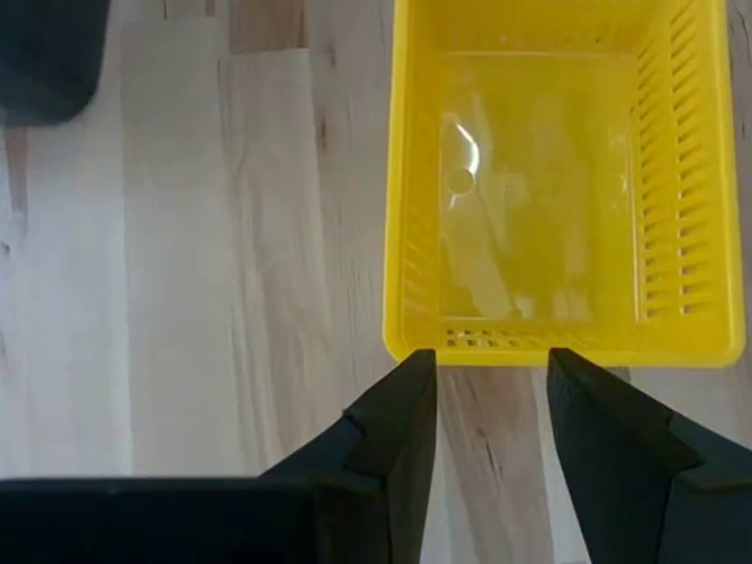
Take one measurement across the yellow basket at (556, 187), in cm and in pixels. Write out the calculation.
True size ≈ 11.5 cm
Edge pixels: (387, 183), (735, 183)
Apparent size = 735 - 387 = 348 px
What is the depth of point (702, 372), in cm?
22.9
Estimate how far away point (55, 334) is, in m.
0.223
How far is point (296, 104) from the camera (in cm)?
23.9
